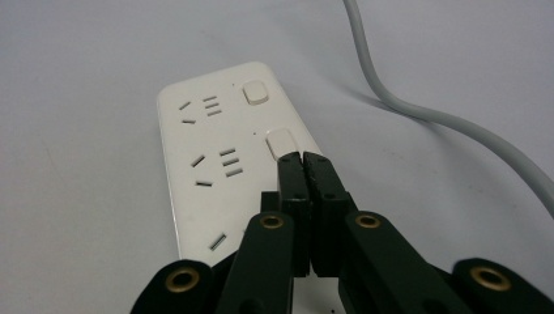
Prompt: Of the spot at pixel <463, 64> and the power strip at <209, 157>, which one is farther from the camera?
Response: I think the spot at pixel <463, 64>.

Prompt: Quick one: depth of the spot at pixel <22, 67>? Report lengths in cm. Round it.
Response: Close to 25 cm.

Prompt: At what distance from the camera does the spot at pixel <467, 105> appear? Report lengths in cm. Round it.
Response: Its depth is about 18 cm.

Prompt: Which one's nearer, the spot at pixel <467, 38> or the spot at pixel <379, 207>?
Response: The spot at pixel <379, 207>, I think.

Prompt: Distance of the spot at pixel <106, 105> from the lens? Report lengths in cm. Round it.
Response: Looks like 21 cm.

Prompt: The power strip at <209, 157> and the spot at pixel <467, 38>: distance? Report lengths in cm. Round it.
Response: Around 22 cm.

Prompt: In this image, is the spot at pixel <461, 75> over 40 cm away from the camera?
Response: No.

